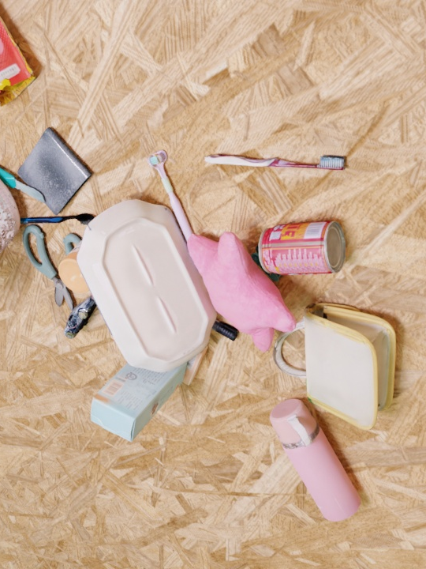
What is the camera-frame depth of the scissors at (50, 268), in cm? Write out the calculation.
Edge pixels: (32, 223), (71, 310)
Real size parallel to the image plane ≈ 16.3 cm
Size in the image = √((71 - 32)² + (310 - 223)²) = 95 px
Focal length ≈ 720 px
Distance = focal length · real size / size in the image = 720 · 16.3 / 95 = 123.5 cm
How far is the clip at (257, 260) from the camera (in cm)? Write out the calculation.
Edge pixels: (254, 252), (278, 282)
Real size parallel to the image plane ≈ 5.2 cm
Size in the image = √((278 - 254)² + (282 - 252)²) = 38 px
Distance = focal length · real size / size in the image = 720 · 5.2 / 38 = 98.5 cm
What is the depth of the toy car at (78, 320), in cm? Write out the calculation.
Edge pixels: (91, 296), (68, 338)
Real size parallel to the image plane ≈ 8.2 cm
Size in the image = √((91 - 68)² + (338 - 296)²) = 48 px
Distance = focal length · real size / size in the image = 720 · 8.2 / 48 = 123.0 cm
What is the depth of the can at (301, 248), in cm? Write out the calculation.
Edge pixels: (257, 251), (346, 246)
Real size parallel to the image plane ≈ 11.3 cm
Size in the image = √((346 - 257)² + (251 - 246)²) = 89 px
Distance = focal length · real size / size in the image = 720 · 11.3 / 89 = 91.4 cm
